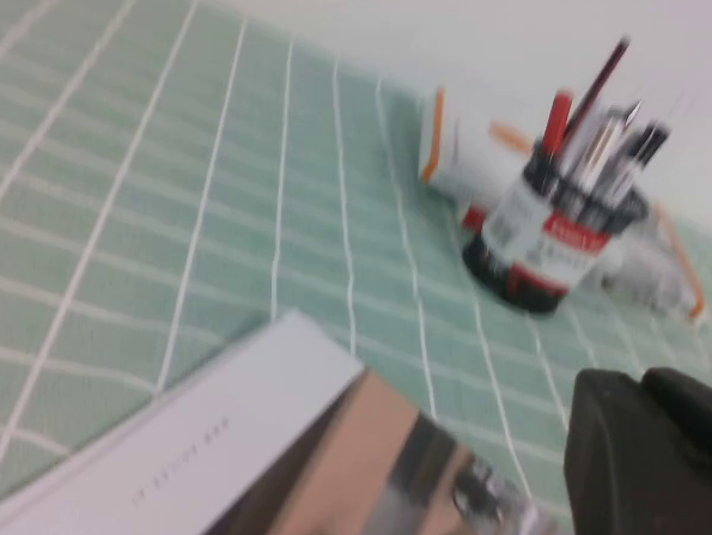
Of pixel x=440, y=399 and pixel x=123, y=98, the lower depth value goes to pixel x=440, y=399.
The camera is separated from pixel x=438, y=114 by 67.6 centimetres.
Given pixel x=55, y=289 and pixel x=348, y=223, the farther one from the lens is pixel x=348, y=223.
